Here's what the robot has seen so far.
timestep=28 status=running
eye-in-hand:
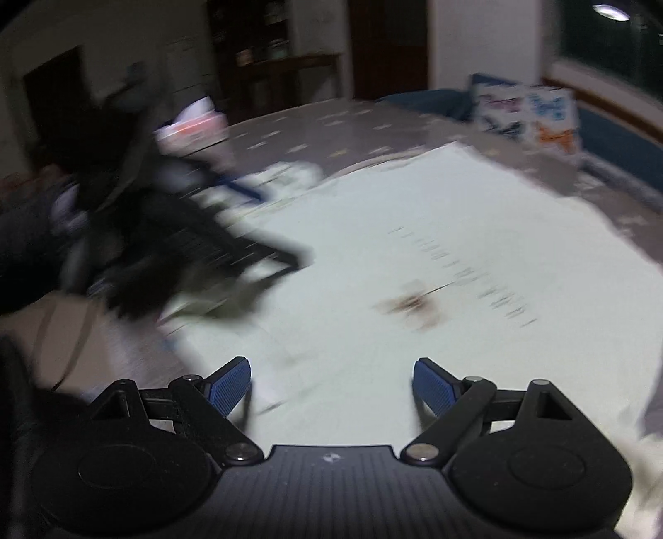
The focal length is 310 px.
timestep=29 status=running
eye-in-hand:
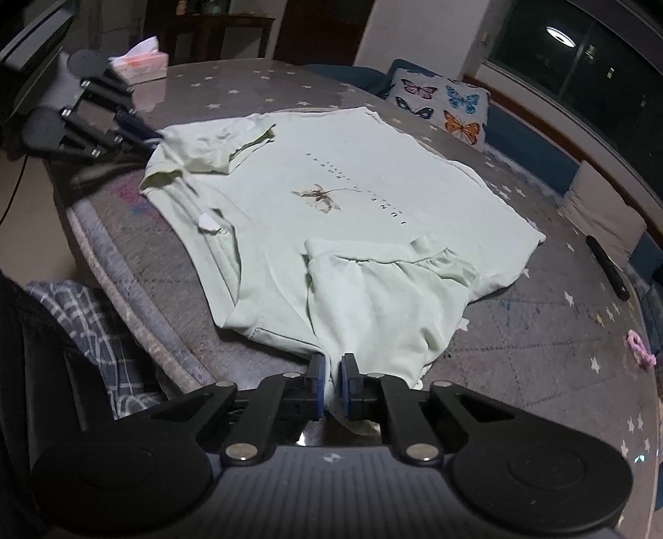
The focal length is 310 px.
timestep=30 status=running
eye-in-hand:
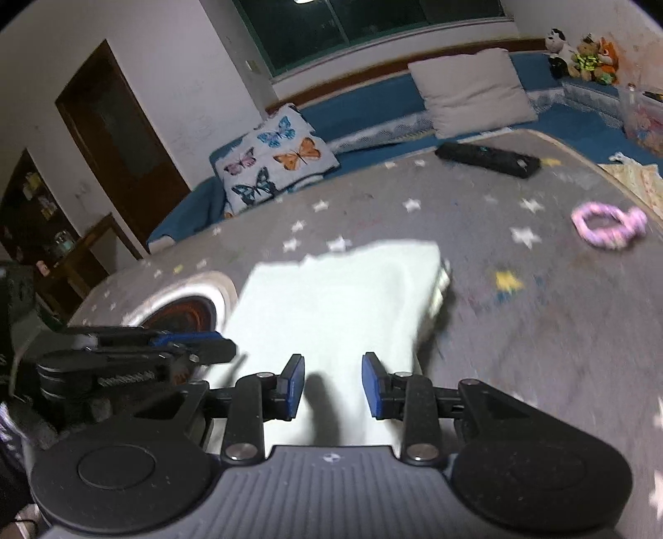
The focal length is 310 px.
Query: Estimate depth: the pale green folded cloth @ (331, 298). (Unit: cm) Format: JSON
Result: {"result_cm": 22.4}
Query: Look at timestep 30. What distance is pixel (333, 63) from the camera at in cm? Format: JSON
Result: {"result_cm": 190.6}
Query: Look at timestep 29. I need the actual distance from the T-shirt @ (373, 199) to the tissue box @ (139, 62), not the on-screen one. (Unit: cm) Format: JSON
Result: {"result_cm": 56.0}
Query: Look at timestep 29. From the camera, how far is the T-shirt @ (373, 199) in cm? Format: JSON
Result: {"result_cm": 30.3}
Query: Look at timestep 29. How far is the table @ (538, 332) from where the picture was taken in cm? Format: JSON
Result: {"result_cm": 24.7}
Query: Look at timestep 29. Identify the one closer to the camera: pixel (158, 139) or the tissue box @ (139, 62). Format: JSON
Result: {"result": "pixel (158, 139)"}
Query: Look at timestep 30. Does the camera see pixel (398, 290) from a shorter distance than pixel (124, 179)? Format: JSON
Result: {"result": true}
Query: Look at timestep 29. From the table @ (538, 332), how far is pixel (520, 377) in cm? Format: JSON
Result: {"result_cm": 7.2}
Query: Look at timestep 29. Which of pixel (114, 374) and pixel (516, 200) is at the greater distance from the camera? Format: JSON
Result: {"result": "pixel (516, 200)"}
